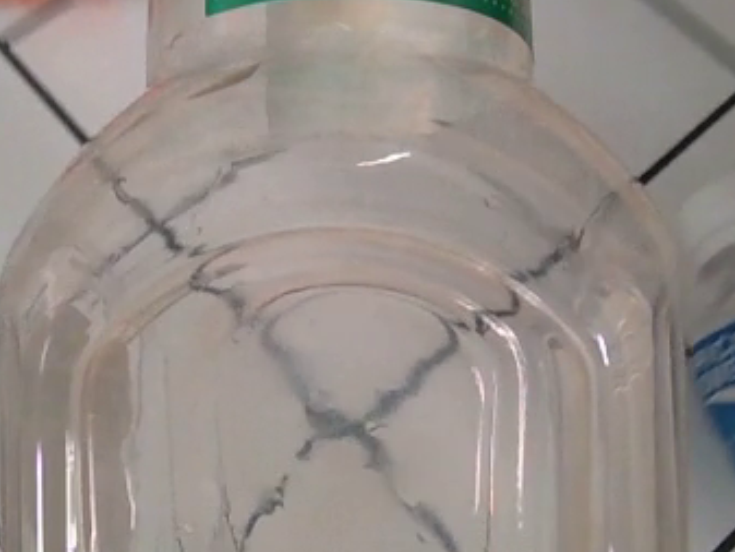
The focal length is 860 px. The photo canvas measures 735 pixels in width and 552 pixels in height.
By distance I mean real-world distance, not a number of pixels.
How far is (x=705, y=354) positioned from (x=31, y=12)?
0.878 ft

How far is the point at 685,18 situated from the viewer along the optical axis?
33.3 cm

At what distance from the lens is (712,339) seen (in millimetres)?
243

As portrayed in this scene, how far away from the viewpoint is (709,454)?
10.67 inches

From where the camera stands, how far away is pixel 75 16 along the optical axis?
0.33 meters

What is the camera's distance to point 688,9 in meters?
0.33

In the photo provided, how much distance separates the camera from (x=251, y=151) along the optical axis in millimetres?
73

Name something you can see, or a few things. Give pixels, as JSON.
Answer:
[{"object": "green-labelled bottle", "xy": [350, 430]}]

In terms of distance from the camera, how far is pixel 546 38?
328mm

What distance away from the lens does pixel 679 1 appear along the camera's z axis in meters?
0.34

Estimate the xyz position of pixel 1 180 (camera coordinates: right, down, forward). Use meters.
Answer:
(-0.130, -0.034, 0.299)

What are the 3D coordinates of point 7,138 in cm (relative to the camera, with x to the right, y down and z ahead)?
(-13.0, -4.9, 30.5)
